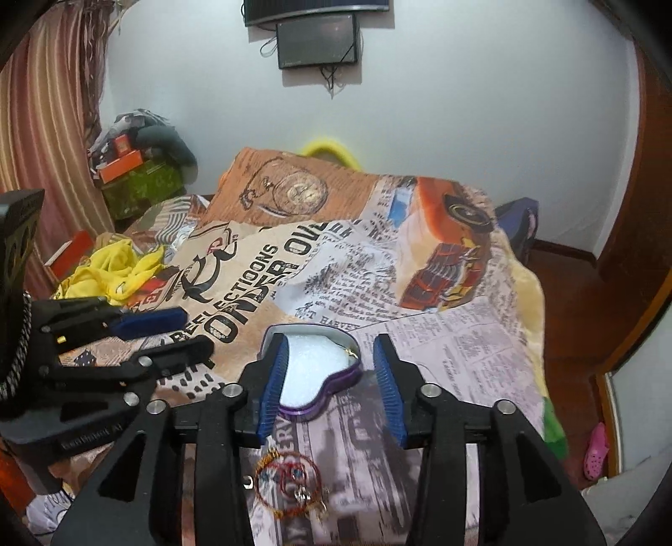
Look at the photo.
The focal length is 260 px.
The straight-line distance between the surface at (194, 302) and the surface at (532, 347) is 0.539 m.
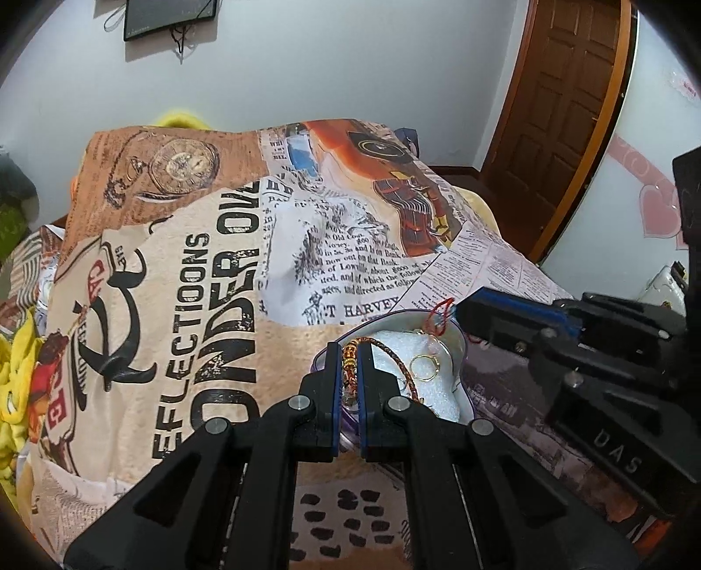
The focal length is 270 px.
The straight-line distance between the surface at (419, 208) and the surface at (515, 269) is 0.153 m.
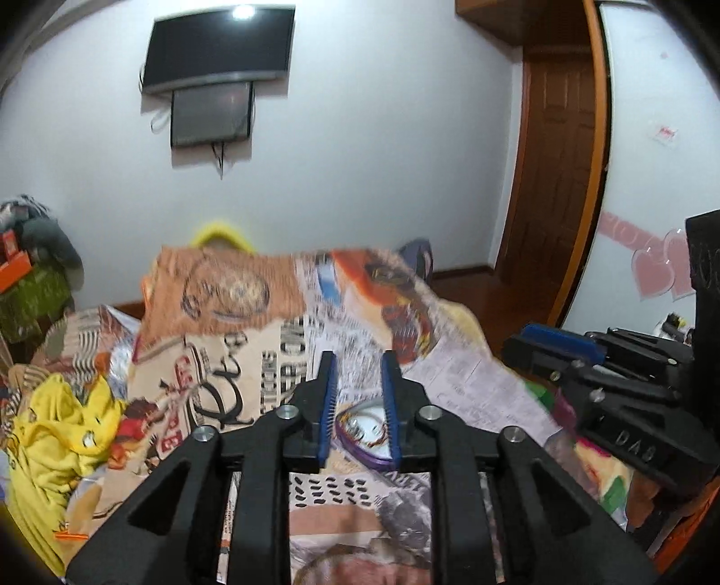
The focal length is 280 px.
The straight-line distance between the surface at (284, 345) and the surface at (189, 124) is 1.161 m.
